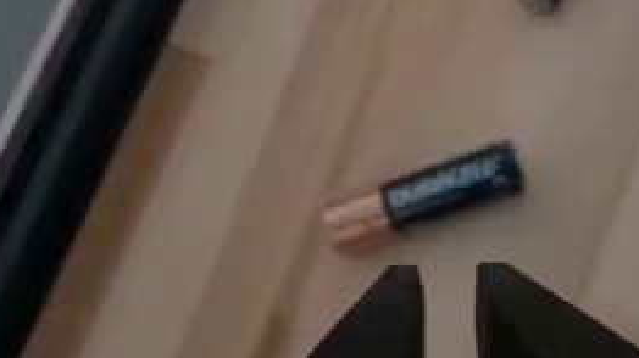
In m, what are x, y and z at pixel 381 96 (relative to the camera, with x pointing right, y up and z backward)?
(0.016, 0.022, -0.207)

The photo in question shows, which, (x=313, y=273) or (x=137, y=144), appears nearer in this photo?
(x=313, y=273)

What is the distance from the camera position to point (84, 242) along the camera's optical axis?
222 mm

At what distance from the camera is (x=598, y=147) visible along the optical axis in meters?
0.187

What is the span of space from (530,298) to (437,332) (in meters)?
0.100

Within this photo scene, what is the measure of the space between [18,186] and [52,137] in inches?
0.61

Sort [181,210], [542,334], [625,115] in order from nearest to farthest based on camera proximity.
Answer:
[542,334], [625,115], [181,210]

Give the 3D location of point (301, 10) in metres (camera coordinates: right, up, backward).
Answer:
(-0.005, 0.047, -0.219)

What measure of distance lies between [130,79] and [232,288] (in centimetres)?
6.6

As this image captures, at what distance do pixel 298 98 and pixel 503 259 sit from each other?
69 mm

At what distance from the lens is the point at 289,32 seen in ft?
0.718

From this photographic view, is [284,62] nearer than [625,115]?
No

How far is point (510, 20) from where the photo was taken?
20.1 cm

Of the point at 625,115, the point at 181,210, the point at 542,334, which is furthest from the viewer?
the point at 181,210

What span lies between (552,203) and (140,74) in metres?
0.118

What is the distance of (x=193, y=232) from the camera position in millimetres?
213

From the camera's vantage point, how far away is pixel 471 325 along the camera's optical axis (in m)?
0.186

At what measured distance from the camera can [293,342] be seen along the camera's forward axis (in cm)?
19.8

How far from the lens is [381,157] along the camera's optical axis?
0.203 m

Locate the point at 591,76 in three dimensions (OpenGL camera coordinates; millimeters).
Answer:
(67, 25, -192)

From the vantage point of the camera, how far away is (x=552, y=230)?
0.611ft

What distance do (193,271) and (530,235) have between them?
0.087m
